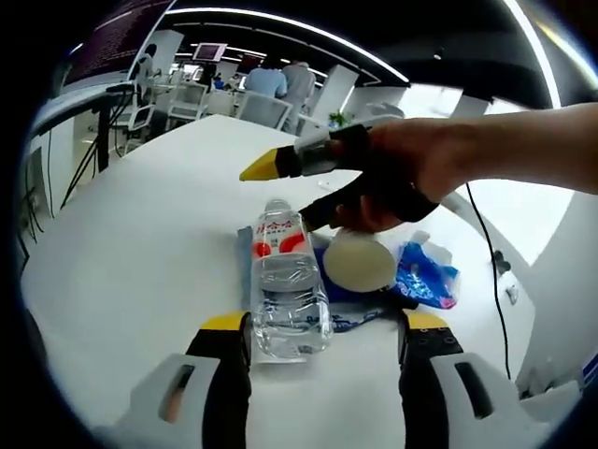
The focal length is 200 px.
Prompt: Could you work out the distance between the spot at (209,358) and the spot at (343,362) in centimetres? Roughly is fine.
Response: 13 centimeters

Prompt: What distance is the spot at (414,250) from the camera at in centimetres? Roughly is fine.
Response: 23 centimeters

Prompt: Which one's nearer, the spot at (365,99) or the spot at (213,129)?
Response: The spot at (213,129)

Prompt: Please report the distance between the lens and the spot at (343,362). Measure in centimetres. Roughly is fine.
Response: 15 centimeters

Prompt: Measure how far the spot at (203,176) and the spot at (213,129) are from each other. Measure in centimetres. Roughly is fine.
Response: 38 centimeters

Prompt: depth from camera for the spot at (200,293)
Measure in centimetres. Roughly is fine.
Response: 14 centimeters

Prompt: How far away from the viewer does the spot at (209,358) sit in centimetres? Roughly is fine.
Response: 6 centimeters

